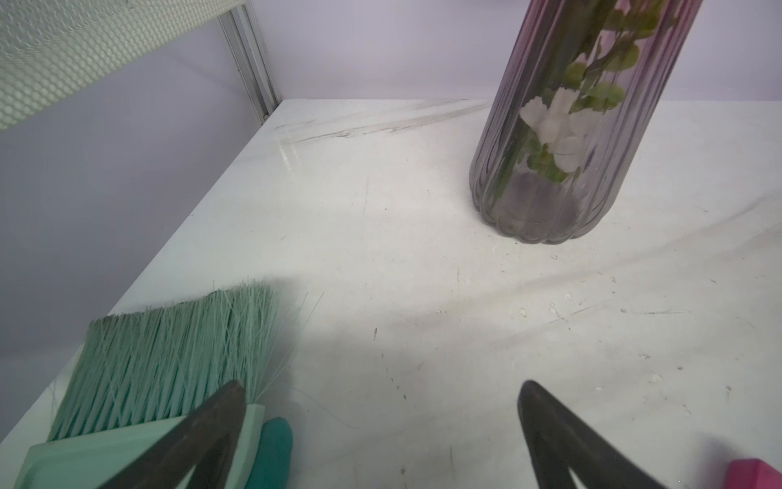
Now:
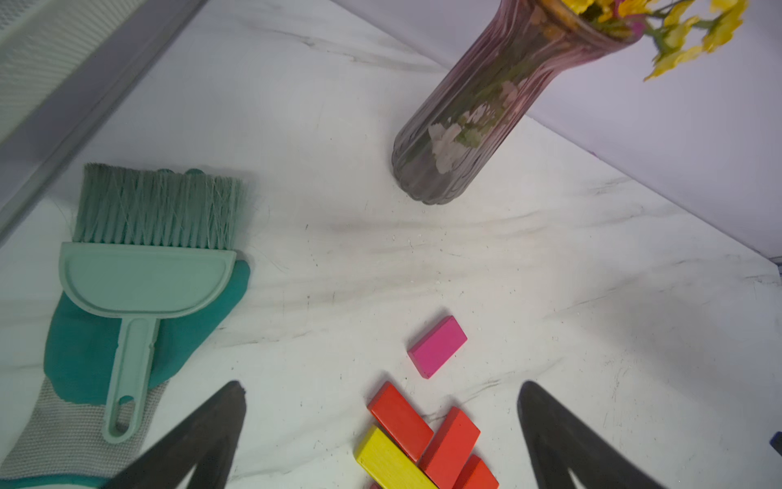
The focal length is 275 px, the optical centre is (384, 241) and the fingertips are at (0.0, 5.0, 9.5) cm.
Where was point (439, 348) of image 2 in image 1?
out of view
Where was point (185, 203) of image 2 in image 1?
[192, 343]
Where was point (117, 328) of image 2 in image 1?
out of view
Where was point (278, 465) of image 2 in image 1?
out of view
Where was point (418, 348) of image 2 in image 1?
out of view
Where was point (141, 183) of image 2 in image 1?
[143, 330]
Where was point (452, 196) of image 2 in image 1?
[594, 217]
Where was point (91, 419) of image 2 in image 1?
out of view
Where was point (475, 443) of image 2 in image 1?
out of view
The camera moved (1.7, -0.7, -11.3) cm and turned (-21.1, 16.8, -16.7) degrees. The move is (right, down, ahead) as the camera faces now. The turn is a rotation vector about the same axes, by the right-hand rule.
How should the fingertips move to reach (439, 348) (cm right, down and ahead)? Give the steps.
In image 1: out of view, so can't triangulate
Estimated depth ~ 28.1 cm
Right of the camera ~ 5.6 cm
Down from the camera ~ 10.3 cm
Offset = (right, down, depth) - fingertips = (5.6, 10.3, 28.1) - (0.0, 5.0, 9.5) = (5.6, 5.3, 18.6) cm
Between the fingers? no
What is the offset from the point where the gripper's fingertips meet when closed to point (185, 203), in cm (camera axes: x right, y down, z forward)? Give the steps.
In image 1: (192, 343)
Lens distortion: small
Without the rotation = (192, 343) rotated by (21.1, -16.8, 16.7) degrees = (33, 164)
Disparity in x = 33 - 185 = -152 px
Pixels from centre = 33 - 384 = -351 px
Depth = (focal length * move right - pixels from centre * move ahead) / disparity = (275 * 1.7 - (-351) * (-11.3)) / (-152) = (467.5 - 3966.3) / (-152) = -3498.8 / (-152) = 23.0 cm
Right of the camera ~ -16.7 cm
Down from the camera ~ -2.9 cm
Offset = (right, down, depth) - fingertips = (-16.7, -2.9, 23.0) - (0.0, 5.0, 9.5) = (-16.7, -7.9, 13.5) cm
Between the fingers? no
